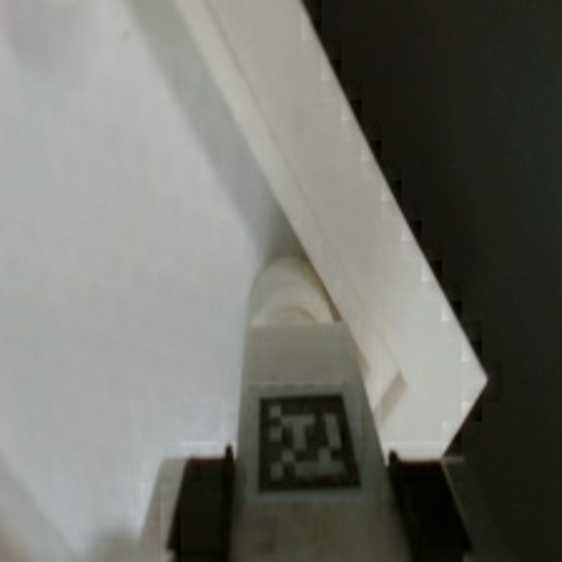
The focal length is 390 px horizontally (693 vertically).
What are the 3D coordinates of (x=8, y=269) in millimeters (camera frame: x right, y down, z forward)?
(-102, -1, 147)

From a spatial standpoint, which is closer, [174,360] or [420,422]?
[420,422]

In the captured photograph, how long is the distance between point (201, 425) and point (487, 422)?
0.387 feet

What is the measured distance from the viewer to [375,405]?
132 mm

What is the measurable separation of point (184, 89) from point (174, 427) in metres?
0.07

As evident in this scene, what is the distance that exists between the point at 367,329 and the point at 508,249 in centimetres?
6.9

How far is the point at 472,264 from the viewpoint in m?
0.16

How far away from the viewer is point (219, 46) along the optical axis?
11.5cm

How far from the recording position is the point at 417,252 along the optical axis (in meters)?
0.13

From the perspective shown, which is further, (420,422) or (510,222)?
(510,222)

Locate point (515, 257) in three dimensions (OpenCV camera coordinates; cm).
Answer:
(9.1, -0.4, 15.7)

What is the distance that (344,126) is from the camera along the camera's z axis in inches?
4.70

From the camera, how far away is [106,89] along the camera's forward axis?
0.460ft

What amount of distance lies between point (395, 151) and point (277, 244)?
0.05 meters

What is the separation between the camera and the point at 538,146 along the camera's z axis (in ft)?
0.50

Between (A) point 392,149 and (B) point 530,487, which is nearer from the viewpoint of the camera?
(A) point 392,149

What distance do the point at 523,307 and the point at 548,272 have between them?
1.2 cm

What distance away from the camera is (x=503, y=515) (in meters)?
0.17

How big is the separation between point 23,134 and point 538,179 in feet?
0.63

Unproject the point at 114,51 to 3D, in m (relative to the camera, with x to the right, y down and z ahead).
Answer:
(-0.060, -0.044, 0.139)

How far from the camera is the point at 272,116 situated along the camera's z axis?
11.8 centimetres
